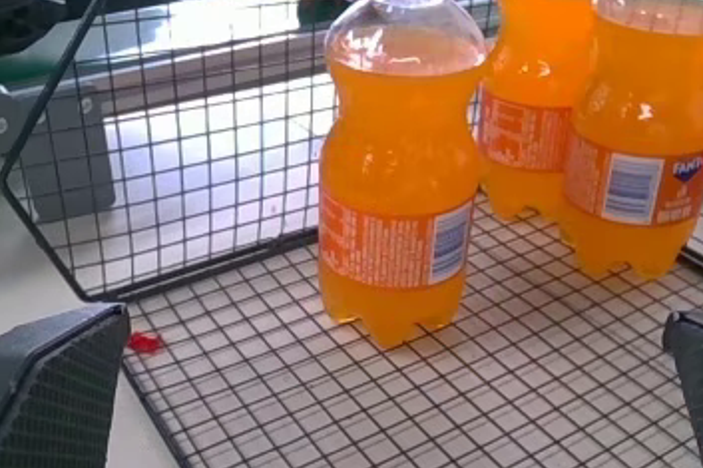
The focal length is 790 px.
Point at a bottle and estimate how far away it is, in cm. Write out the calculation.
Pixel: (403, 48)
Edges: (332, 127), (470, 134)
Size in the image = sqrt((470 - 332)^2 + (134 - 127)^2) = 138 px
Physical size ≈ 5.1 cm
Depth = focal length * physical size / size in the image = 790 * 5.1 / 138 = 29.2 cm
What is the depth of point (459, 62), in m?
0.276
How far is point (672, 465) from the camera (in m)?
0.271
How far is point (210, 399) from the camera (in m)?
0.307
